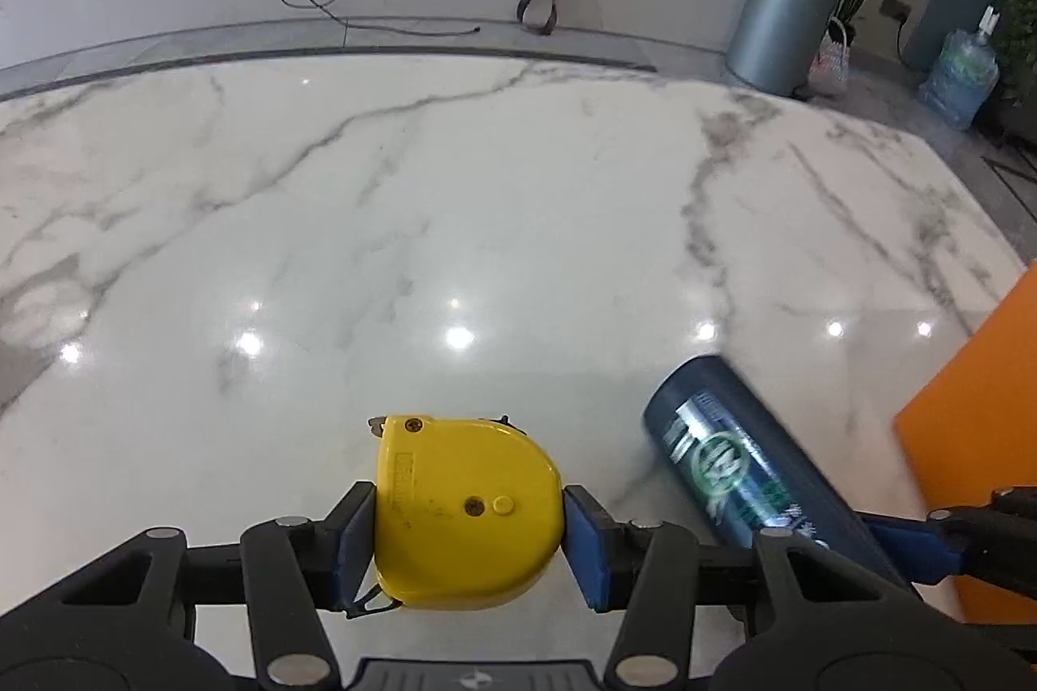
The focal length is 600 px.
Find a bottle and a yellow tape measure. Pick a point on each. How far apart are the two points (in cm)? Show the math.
Bottle: pixel (955, 103), depth ≈ 162.1 cm
Yellow tape measure: pixel (470, 519), depth ≈ 13.1 cm
Offset across the image ≈ 219.1 cm
Depth offset = 162.1 - 13.1 = 149.0 cm
Total distance = √(offset across the image² + depth offset²) = √(219.1² + 149.0²) = 265.0 cm
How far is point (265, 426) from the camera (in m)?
0.199
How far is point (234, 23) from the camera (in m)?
1.260
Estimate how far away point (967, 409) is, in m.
0.183
